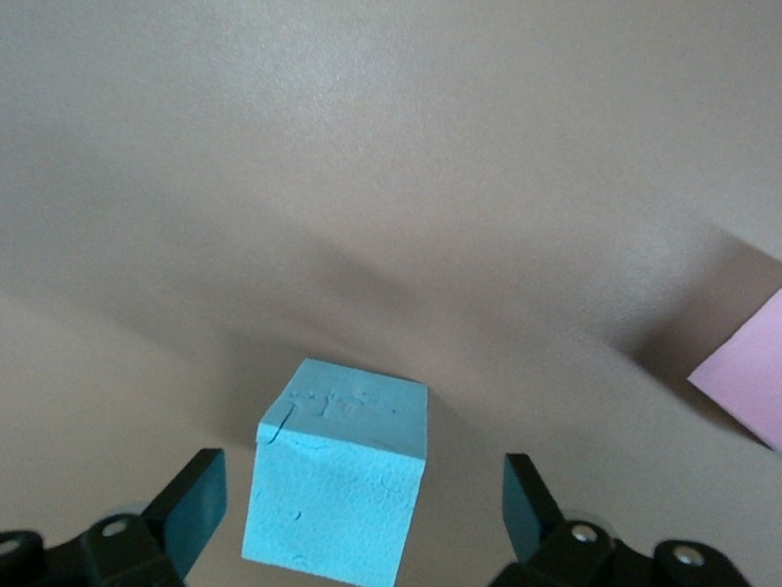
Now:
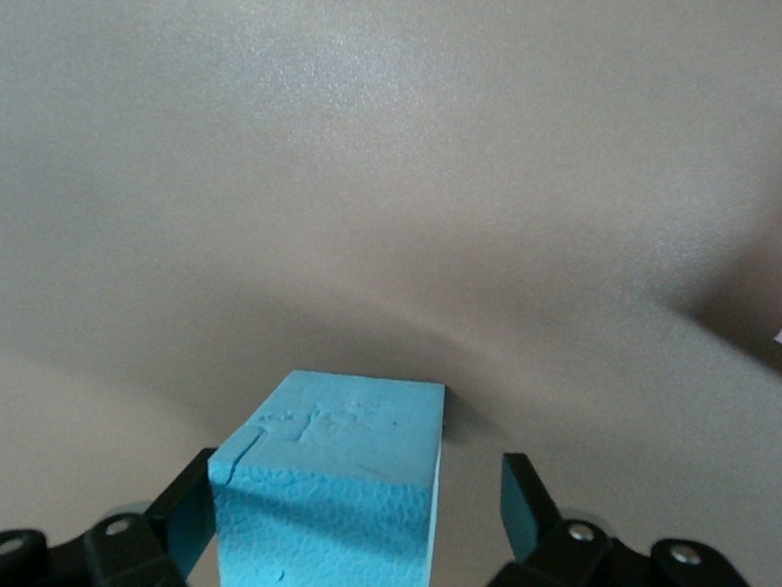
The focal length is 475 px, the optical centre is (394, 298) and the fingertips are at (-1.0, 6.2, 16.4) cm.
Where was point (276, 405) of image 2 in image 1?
[299, 386]
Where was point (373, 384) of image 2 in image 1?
[372, 378]
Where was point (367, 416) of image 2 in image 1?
[371, 403]
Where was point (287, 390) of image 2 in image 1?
[305, 375]
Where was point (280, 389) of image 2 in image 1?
[299, 373]
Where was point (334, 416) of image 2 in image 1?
[346, 400]
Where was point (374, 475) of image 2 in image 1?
[386, 448]
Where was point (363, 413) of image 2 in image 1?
[368, 400]
